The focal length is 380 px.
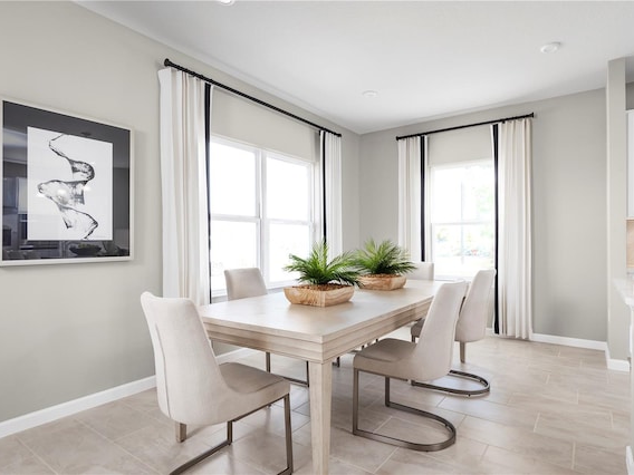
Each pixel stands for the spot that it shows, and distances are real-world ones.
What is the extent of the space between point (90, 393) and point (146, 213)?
1.35 meters

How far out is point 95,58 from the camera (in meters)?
2.76

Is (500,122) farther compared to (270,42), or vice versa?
(500,122)

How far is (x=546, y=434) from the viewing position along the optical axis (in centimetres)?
223

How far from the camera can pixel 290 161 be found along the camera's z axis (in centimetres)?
465

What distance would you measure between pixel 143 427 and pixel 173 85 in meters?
2.55

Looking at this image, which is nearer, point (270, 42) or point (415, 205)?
point (270, 42)

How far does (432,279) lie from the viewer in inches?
156

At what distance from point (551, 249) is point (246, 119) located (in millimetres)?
3688

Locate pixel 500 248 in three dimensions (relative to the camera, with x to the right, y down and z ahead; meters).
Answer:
(2.21, 0.13, 4.50)

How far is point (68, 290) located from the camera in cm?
261

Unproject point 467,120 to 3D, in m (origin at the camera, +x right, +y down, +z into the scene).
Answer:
(1.94, -1.51, 4.86)

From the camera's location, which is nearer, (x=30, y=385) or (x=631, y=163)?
(x=30, y=385)

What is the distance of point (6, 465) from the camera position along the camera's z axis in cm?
202

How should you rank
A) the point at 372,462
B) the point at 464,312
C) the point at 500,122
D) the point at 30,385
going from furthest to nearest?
the point at 500,122
the point at 464,312
the point at 30,385
the point at 372,462

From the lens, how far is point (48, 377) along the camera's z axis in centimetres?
250

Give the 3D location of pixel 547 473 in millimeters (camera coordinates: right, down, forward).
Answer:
(1144, 1171, 1852)

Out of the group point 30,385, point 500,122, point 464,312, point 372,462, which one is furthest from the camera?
point 500,122

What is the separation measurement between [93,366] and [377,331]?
6.81ft

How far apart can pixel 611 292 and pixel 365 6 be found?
3377mm

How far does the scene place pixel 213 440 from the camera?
2216mm

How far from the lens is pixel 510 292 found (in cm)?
441

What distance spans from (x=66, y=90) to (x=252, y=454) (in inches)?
102
